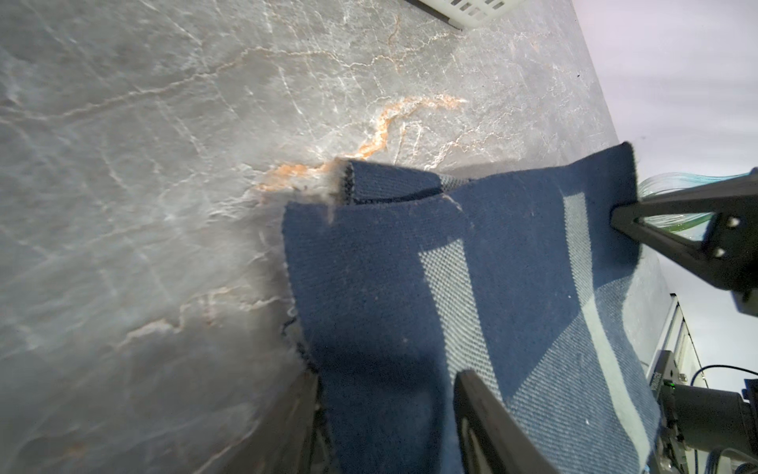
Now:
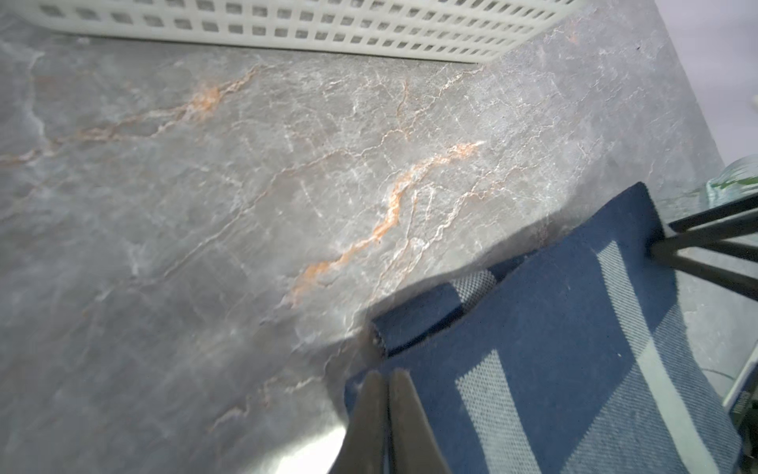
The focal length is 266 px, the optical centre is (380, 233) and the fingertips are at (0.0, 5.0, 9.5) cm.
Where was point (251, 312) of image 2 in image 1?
[199, 199]
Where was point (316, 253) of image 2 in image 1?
[293, 153]
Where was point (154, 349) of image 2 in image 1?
[30, 213]
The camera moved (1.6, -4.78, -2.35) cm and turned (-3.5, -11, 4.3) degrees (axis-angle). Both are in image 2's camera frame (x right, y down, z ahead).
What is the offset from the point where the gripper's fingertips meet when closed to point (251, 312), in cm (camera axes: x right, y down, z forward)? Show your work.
Match in image 1: (199, 199)
Lens distortion: small
Corrected for the turn = (199, 199) rotated by (3.5, 11, -4.3) degrees = (262, 197)
Shift in y = 197 - 312 = -115 px
Pixels from centre = 197 - 233 = -36 px
Depth = (focal length * move down - pixels from centre * move ahead) / shift = (266 * (-4.78) - (-36) * (-2.35)) / (-115) = (-1271.48 - 84.6) / (-115) = -1356.08 / (-115) = 11.8 cm
Right of the camera ~ -5.7 cm
Down from the camera ~ 3.3 cm
From the fingertips = (right, down, depth) - fingertips = (-5.7, 3.3, 11.8) - (0.0, 5.0, 9.5) = (-5.7, -1.7, 2.3) cm
Between the fingers? no
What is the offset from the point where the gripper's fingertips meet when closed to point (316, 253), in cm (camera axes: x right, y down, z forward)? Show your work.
Match in image 1: (293, 153)
Lens distortion: small
Corrected for the turn = (293, 153) rotated by (3.5, 11, -4.3) degrees = (340, 144)
Shift in y = 144 - 253 = -109 px
Pixels from centre = 144 - 233 = -89 px
Depth = (focal length * move down - pixels from centre * move ahead) / shift = (266 * (-4.78) - (-89) * (-2.35)) / (-109) = (-1271.48 - 209.15) / (-109) = -1480.63 / (-109) = 13.6 cm
Right of the camera = (x - centre x) * depth / focal length = (316 - 380) * 13.6 / 266 = -3.3 cm
Down from the camera = (y - centre y) * depth / focal length = (253 - 233) * 13.6 / 266 = 1.0 cm
From the fingertips = (right, down, depth) - fingertips = (-3.3, 1.0, 13.6) - (0.0, 5.0, 9.5) = (-3.3, -4.0, 4.1) cm
Between the fingers? no
